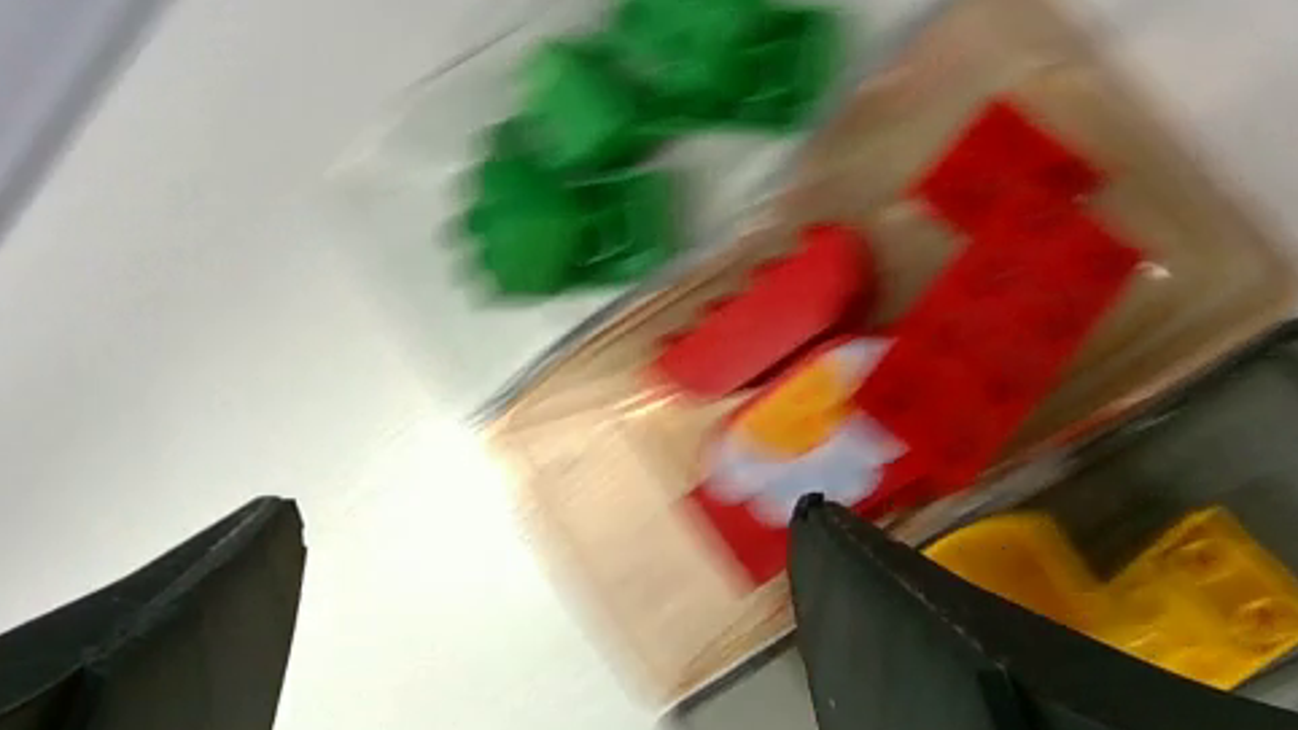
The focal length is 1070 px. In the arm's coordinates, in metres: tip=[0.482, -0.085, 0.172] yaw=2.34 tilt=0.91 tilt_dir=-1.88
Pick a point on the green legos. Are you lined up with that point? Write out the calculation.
Green legos: pixel (636, 109)
Spot straight below the gripper: (820, 417)
Offset right in the picture ≈ -0.050 m
Offset up in the picture ≈ 0.078 m
Picture right, in the arm's axes = (cos(yaw), sin(yaw)) = (cos(2.34), sin(2.34)) = (-0.696, 0.718)
Picture up, in the arm's axes = (-sin(yaw), cos(yaw)) = (-0.718, -0.696)
Move = offset right × picture right + offset up × picture up = -0.050 × (-0.696, 0.718) + 0.078 × (-0.718, -0.696) = (-0.021, -0.090) m
New position = tip + move = (0.482, -0.085) + (-0.021, -0.090) = (0.461, -0.175) m
Distance to move = √((-0.021)² + (-0.090)²) = 0.092 m
Lined up (within 0.02 m)? 0.092 ≥ 0.02, so no
